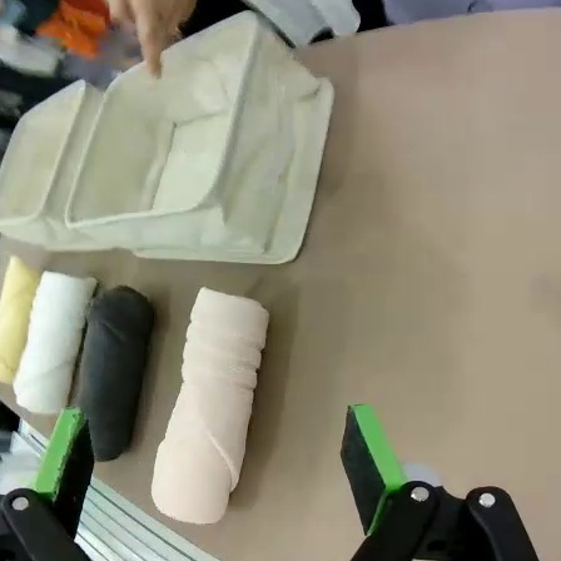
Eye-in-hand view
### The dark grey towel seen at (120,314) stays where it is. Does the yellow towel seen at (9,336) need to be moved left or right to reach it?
right

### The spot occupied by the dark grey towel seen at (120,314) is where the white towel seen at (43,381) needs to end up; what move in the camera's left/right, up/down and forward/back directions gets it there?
143 millimetres to the right, then 100 millimetres up, then 95 millimetres back

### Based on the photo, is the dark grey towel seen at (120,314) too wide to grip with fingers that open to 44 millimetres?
yes

